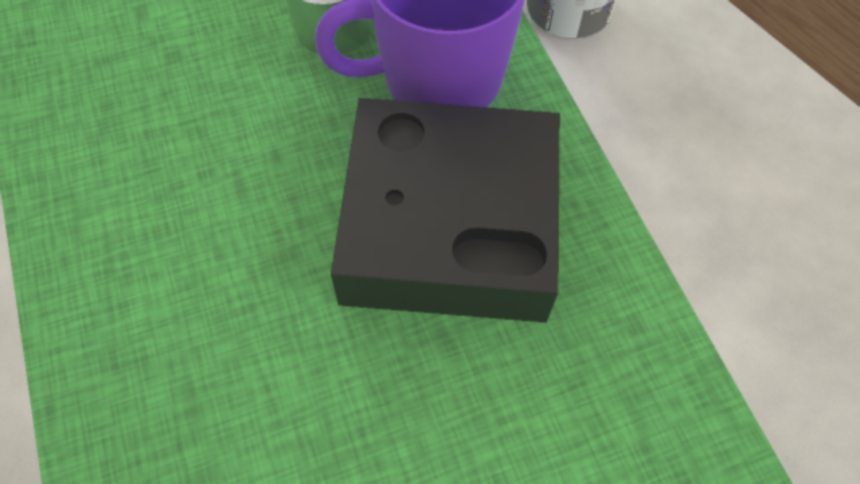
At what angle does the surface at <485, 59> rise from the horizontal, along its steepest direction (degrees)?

~86 degrees

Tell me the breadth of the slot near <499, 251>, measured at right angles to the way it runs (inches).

~0.9in

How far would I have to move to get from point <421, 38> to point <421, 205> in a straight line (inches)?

~3.2in

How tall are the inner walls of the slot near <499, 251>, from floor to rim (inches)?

~0.5in

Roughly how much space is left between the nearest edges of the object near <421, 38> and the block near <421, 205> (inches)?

~0.5in

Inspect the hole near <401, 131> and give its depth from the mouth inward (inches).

~0.2in

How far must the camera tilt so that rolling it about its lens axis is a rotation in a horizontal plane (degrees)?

~27 degrees

